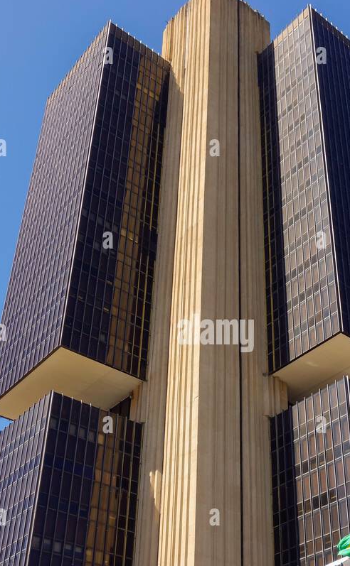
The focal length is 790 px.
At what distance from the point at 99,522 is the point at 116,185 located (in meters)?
34.0

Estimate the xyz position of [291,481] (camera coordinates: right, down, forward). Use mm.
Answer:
(9133, 15625, 61001)

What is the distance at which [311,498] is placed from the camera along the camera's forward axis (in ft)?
191

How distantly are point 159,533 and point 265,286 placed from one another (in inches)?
1037

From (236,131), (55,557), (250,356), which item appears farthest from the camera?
(236,131)

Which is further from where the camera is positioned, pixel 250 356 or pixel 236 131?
pixel 236 131

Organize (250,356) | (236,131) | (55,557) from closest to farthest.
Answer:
1. (55,557)
2. (250,356)
3. (236,131)

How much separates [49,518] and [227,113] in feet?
145

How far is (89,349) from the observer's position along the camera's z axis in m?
68.3

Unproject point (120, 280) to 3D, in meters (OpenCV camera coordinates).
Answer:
(-5.03, -0.23, 74.41)

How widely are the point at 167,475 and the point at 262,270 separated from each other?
926 inches

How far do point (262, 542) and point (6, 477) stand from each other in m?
21.9

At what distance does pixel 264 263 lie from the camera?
247ft

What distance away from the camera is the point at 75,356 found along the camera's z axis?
67799 mm

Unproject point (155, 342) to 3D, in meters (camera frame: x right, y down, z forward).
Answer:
(-1.73, 5.27, 70.14)

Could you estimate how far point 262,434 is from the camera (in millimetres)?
63834

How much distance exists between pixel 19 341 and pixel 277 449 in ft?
88.0

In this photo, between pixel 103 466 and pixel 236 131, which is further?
pixel 236 131

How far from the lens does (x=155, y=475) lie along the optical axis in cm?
6138

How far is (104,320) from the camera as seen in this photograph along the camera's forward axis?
232ft

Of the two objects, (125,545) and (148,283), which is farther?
(148,283)

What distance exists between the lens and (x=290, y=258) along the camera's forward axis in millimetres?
73072

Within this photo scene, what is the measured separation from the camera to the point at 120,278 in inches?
2933
